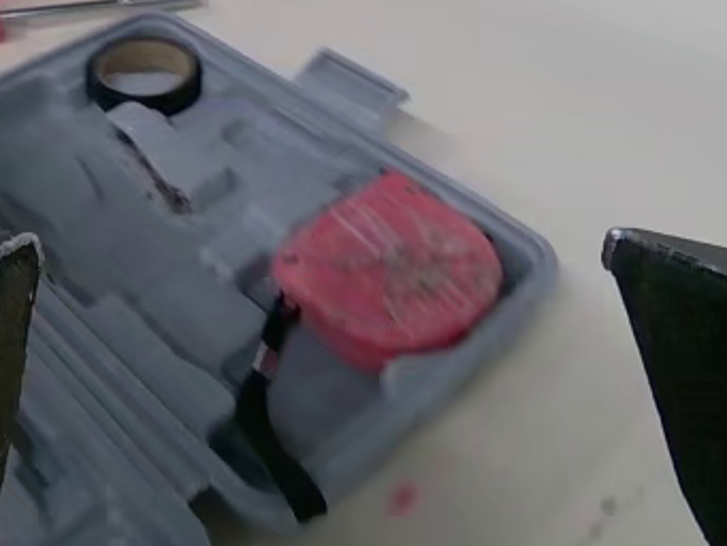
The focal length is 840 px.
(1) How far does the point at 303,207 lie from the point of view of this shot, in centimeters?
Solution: Approximately 26.8cm.
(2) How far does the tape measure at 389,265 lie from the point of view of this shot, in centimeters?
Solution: Approximately 24.2cm.
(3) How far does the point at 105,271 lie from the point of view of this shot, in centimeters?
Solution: Approximately 24.8cm.
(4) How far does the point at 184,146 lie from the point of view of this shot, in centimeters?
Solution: Approximately 28.0cm.
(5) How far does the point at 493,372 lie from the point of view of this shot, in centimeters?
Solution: Approximately 23.9cm.
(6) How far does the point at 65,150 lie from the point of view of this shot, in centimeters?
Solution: Approximately 28.5cm.
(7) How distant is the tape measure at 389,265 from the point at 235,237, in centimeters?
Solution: Approximately 5.1cm.
